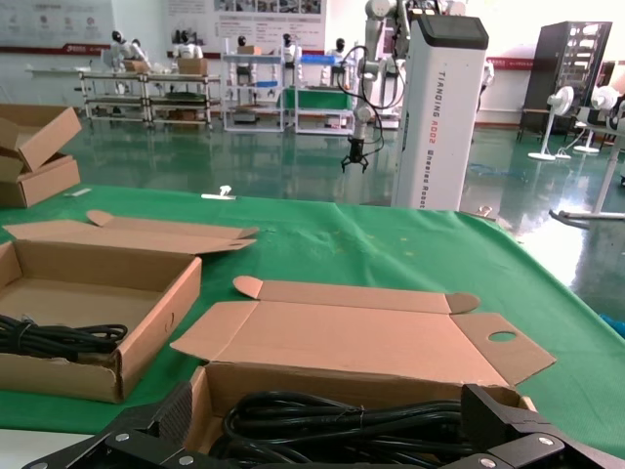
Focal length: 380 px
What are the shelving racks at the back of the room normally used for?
They are used for storing and holding items.
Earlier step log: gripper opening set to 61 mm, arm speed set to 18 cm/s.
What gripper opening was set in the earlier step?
61 mm
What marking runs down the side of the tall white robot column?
Dark lettering, including the word TIANQING
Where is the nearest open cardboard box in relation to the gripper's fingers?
It is between the two gripper fingers at the bottom of the view.
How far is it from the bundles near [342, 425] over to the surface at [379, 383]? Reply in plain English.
Measured in 3D, the distance from the bundles near [342, 425] to the surface at [379, 383] is 0.2 feet.
